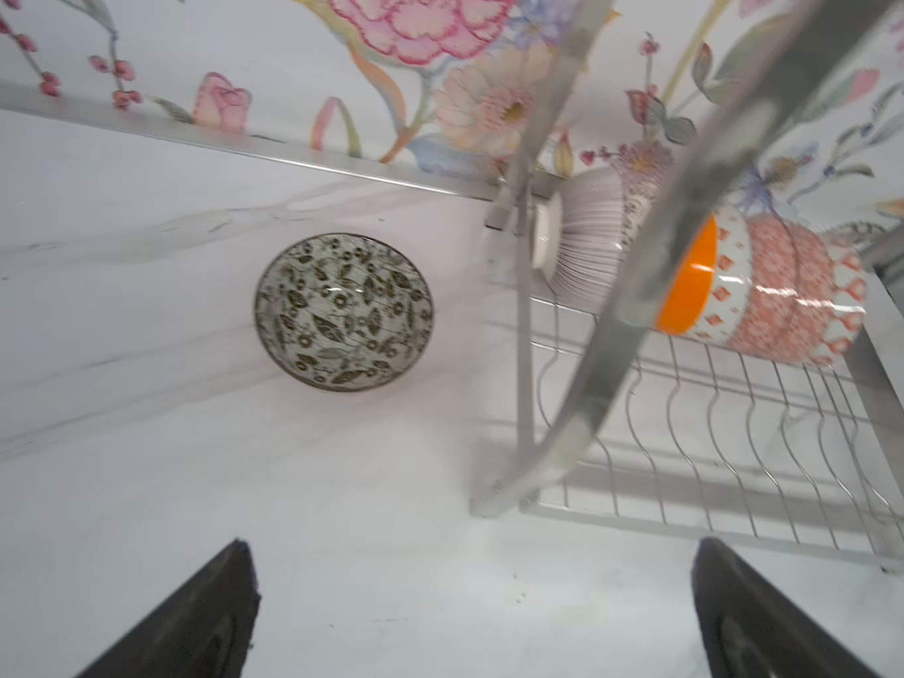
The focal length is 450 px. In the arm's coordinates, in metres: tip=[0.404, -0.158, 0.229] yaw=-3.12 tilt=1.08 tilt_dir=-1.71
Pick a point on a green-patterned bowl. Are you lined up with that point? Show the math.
Green-patterned bowl: pixel (343, 305)
Going straight down, the gripper lands at: (365, 613)
Error right in the image ~ -0.043 m
Error up in the image ~ 0.192 m
Image right, in the arm's axes = (cos(yaw), sin(yaw)) = (cos(-3.12), sin(-3.12)) = (-1.000, -0.022)
Image up, in the arm's axes = (-sin(yaw), cos(yaw)) = (0.022, -1.000)
Move = error right * image right + error up * image up = -0.043 * (-1.000, -0.022) + 0.192 * (0.022, -1.000) = (0.047, -0.191) m
New position = tip + move = (0.404, -0.158) + (0.047, -0.191) = (0.451, -0.349) m
Distance to move = sqrt(0.047**2 + (-0.191)**2) = 0.197 m
Lined up (within 0.02 m)? 0.197 >= 0.02, so no
